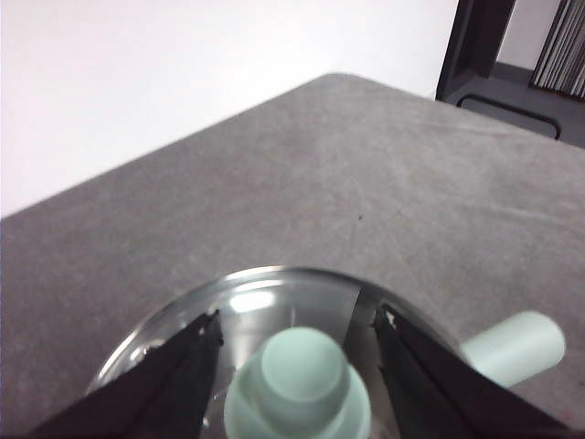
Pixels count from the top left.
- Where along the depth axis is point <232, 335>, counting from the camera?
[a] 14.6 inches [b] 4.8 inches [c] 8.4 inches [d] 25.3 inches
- [c]
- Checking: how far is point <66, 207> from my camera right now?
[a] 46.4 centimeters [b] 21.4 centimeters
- [a]
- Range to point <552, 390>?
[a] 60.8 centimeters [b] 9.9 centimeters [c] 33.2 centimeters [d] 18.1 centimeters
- [c]
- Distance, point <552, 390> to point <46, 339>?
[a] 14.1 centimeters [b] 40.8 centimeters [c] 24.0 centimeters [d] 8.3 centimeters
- [b]
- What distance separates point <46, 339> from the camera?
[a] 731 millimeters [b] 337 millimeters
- [b]
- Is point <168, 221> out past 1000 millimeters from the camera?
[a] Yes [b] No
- [b]
